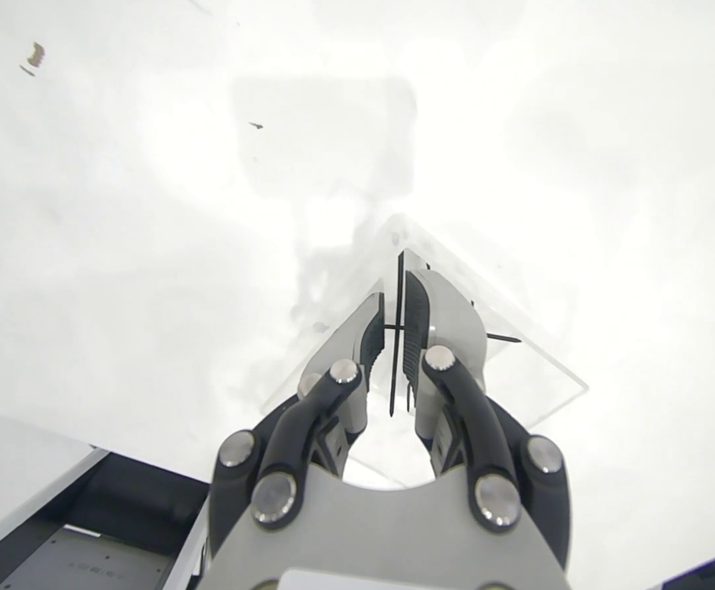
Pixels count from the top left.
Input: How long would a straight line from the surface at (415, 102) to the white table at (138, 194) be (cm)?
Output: ~11.9 cm
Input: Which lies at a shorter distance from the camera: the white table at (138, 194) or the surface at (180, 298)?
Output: The white table at (138, 194)
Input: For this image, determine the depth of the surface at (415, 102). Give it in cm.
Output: ~10.4 cm
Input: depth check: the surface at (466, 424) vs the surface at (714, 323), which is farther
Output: The surface at (714, 323)
